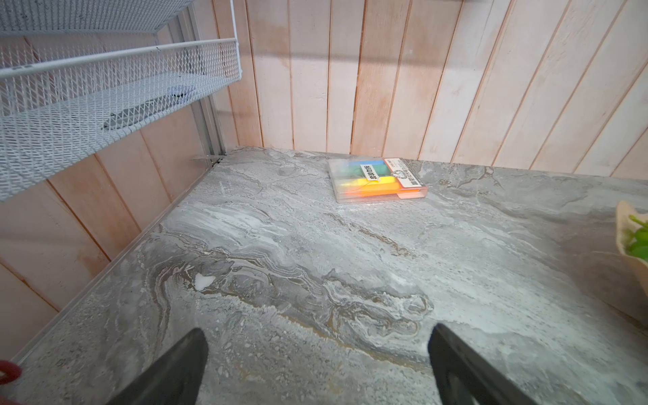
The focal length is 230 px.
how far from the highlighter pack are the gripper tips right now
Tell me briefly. I'd put it at 28.4 centimetres.
